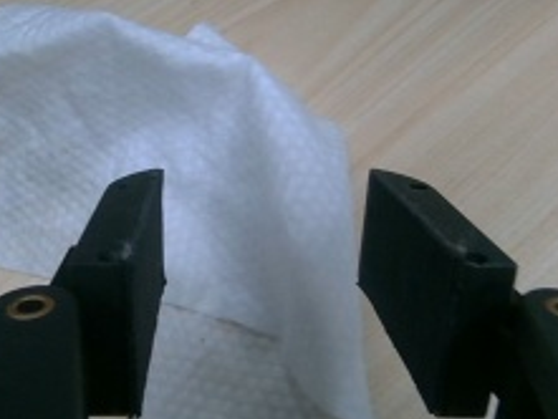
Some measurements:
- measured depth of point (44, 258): 16cm
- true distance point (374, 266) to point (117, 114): 9cm
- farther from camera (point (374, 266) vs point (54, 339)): point (374, 266)
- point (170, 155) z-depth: 16cm
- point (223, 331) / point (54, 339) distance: 9cm
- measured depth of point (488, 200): 17cm
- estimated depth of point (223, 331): 15cm
